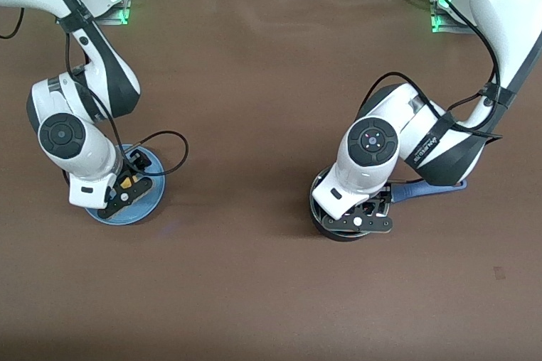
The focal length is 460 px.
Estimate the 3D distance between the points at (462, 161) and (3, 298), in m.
0.978
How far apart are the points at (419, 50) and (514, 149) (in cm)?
35.0
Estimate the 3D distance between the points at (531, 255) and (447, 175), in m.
0.542
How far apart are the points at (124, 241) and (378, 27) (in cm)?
85.3
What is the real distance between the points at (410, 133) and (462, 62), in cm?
66.3
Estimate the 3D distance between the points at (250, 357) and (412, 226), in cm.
46.7
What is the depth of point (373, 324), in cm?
100.5
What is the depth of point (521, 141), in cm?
114.5
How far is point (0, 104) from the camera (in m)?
1.178
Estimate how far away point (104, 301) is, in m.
1.019
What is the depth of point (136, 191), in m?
0.884
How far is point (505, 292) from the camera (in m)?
1.025
